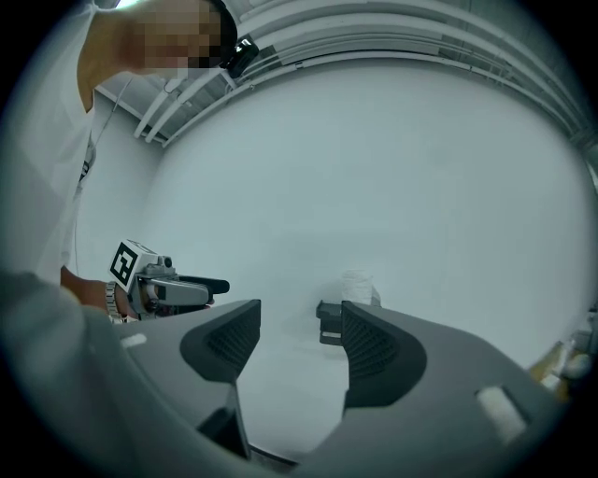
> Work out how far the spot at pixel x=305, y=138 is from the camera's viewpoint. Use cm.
55.4cm
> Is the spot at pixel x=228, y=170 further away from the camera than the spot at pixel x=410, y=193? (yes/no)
yes
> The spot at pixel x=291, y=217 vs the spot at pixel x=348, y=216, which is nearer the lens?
the spot at pixel x=348, y=216
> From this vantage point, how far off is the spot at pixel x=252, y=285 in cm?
48.3cm
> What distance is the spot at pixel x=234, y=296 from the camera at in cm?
49.8cm
